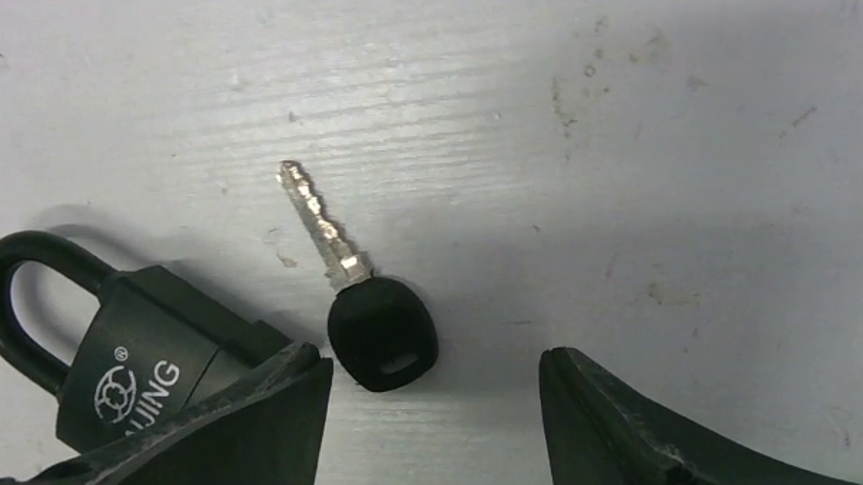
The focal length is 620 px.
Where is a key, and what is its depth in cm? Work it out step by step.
Pixel: (378, 322)
Endpoints: (296, 162), (406, 382)
Span in pixels = √((406 − 296)² + (382 − 162)²) = 246 px
Actual span ≈ 6.2 cm
Depth = focal length × actual span / span in pixels = 620 × 6.2 / 246 = 15.6 cm
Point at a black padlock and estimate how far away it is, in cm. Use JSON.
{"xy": [168, 349], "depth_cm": 14.5}
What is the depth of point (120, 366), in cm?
14.6
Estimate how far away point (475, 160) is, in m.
0.15
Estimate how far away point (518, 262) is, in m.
0.15
